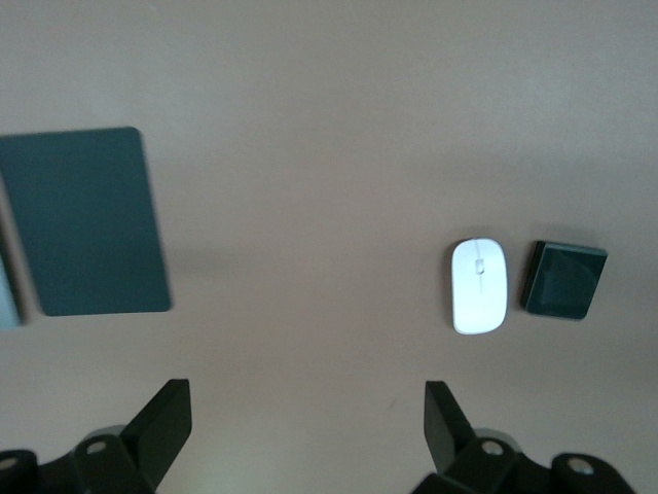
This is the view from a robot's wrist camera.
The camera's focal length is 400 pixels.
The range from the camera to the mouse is 0.43 metres.
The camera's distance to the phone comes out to 0.44 metres.
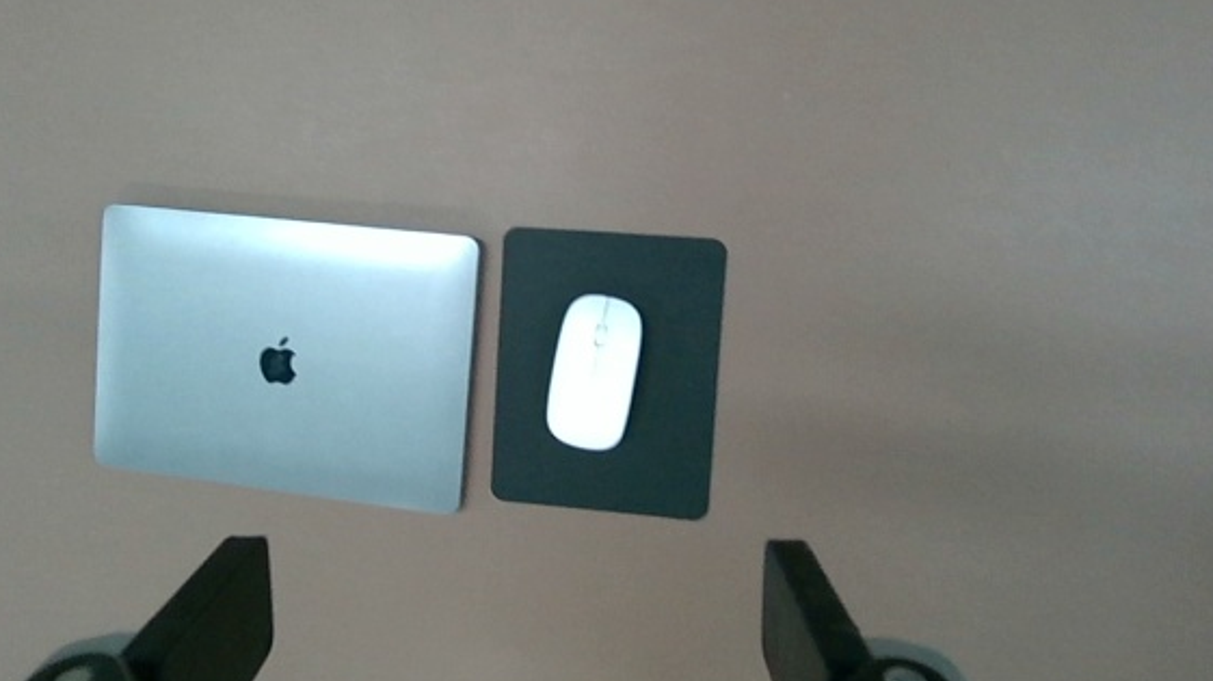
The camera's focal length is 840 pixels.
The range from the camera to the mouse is 0.61 metres.
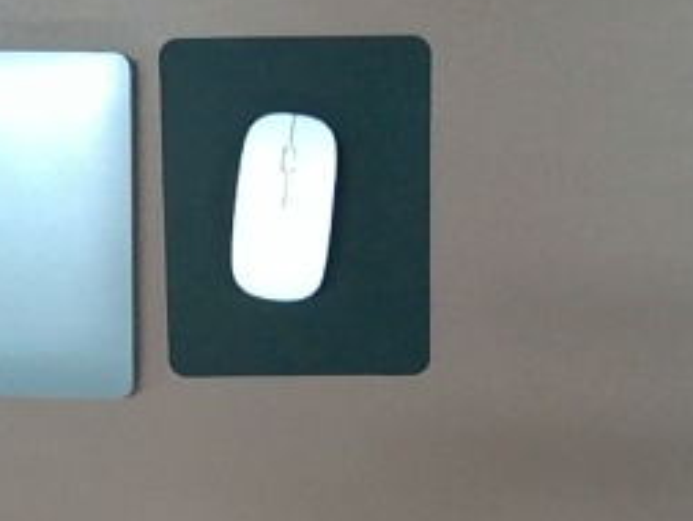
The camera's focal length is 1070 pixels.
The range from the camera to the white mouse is 0.64 metres.
